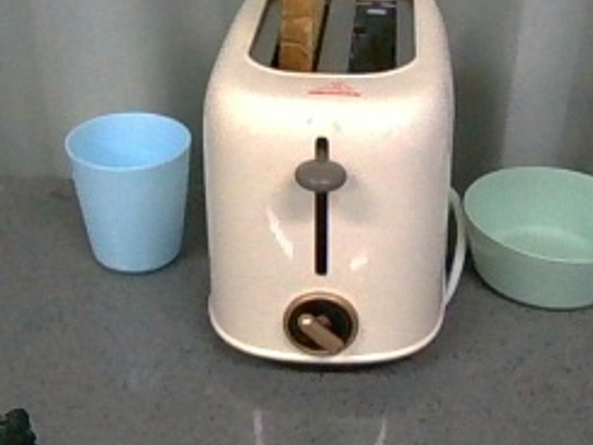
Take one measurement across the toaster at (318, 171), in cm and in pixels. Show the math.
True size ≈ 12.4 cm
Endpoints: (204, 176), (448, 167)
Apparent size = sqrt((448 - 204)^2 + (176 - 167)^2) = 244 px
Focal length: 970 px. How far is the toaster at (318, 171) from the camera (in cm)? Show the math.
Distance = focal length * true size / apparent size = 970 * 12.4 / 244 = 49.3 cm
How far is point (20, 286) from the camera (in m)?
0.615
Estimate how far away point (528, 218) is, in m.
0.682
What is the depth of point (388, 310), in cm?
51.4
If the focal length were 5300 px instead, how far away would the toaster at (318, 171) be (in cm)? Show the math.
Distance = focal length * true size / apparent size = 5300 * 12.4 / 244 = 269.3 cm
